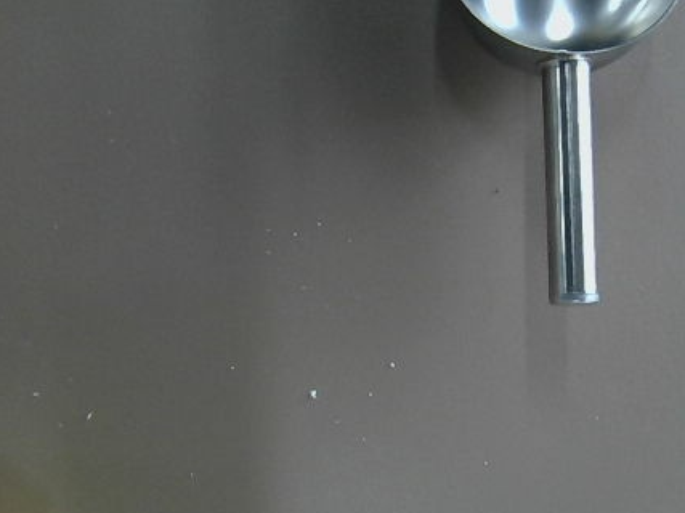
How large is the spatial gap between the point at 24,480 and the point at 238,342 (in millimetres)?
111

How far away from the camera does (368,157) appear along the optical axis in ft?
1.084

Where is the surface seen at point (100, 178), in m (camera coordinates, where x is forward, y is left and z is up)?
(0.334, 0.104, 0.033)

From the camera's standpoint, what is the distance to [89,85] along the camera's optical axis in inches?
13.20

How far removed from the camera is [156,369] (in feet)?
1.088

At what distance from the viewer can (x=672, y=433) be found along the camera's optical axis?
0.323 meters

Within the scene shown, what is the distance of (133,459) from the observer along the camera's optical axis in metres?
0.331

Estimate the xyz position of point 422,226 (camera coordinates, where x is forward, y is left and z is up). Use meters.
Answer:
(0.329, -0.036, 0.013)

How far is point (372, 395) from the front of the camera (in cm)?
32.8

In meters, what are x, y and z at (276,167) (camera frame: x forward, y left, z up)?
(0.332, 0.028, 0.039)

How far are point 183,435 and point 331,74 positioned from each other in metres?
0.171

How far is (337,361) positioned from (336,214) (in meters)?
0.065

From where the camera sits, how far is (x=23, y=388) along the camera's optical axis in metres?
0.333

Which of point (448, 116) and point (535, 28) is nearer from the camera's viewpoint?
point (535, 28)

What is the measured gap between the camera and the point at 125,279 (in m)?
0.333

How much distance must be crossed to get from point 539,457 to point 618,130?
0.152m

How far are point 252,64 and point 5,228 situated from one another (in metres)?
0.128

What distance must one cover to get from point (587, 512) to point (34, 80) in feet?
1.014

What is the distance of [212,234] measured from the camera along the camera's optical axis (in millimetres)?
332
